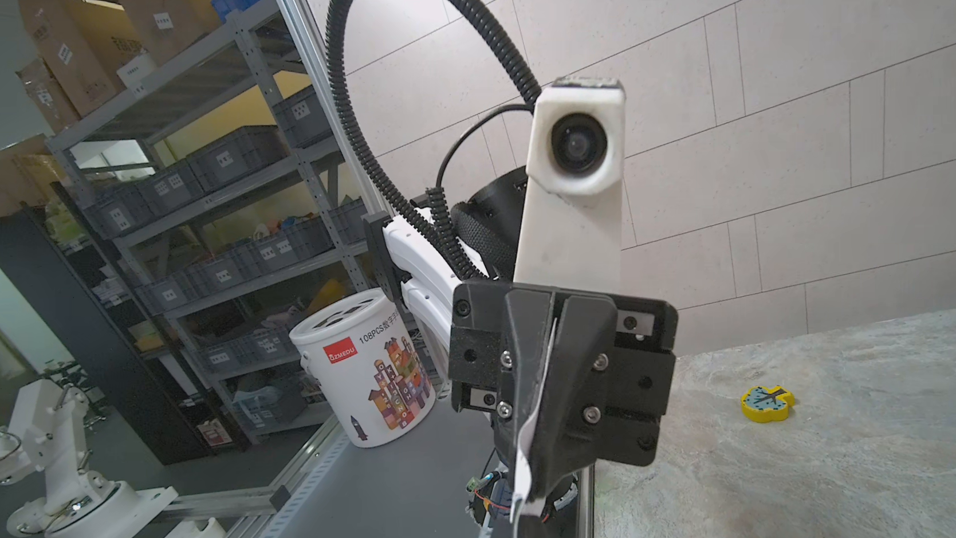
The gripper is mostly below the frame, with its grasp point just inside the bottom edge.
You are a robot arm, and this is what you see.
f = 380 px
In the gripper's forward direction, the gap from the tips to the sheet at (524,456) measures 1 in.
